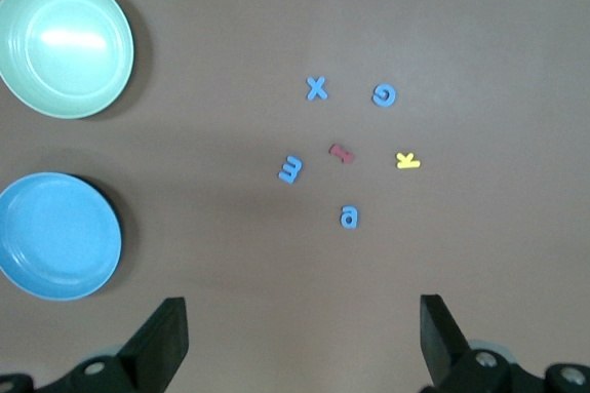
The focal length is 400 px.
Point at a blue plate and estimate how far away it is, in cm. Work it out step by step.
Pixel: (56, 234)
Edge pixels: (61, 173), (61, 300)
Size in the image = 300 - 173 = 127 px
Physical size: about 19.6 cm
Distance = focal length * physical size / size in the image = 400 * 19.6 / 127 = 61.7 cm
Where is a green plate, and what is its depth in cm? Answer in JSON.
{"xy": [65, 44], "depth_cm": 56.8}
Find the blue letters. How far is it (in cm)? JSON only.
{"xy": [316, 89], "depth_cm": 57.6}
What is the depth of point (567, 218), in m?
0.599
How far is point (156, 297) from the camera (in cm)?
62.5
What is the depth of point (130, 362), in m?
0.112
